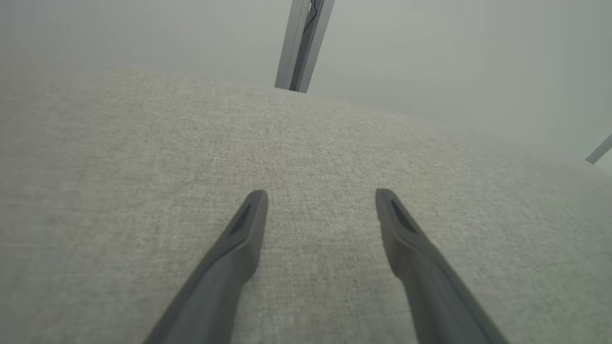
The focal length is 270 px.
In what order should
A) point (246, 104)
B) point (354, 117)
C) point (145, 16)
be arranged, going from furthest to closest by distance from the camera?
point (145, 16) > point (354, 117) > point (246, 104)

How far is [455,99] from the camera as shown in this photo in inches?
25.46

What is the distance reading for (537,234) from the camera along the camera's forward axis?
0.17 meters

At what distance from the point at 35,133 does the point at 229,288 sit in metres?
0.13

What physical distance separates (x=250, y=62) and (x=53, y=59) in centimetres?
36.5

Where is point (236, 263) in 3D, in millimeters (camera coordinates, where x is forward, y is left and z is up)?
(76, 19, -25)

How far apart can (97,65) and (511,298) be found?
29.5 cm

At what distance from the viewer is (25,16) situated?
16.95 inches

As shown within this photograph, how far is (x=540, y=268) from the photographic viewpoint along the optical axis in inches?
5.51

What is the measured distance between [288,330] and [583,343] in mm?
137

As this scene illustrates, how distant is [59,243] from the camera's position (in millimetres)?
92

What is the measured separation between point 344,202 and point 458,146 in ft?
0.60

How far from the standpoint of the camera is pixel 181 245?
10.1 centimetres

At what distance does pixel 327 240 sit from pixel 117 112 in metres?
0.14

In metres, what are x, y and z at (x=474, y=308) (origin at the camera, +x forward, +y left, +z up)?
(0.057, -0.037, -0.031)

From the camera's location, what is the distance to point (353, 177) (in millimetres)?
161

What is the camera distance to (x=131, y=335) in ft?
0.25

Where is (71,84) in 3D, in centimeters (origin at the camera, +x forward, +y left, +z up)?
(17.2, 14.3, 5.4)

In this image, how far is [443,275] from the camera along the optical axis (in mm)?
64

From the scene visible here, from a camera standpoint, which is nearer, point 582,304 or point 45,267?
point 45,267

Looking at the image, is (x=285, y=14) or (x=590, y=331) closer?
(x=590, y=331)

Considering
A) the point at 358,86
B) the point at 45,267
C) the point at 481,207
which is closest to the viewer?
the point at 45,267
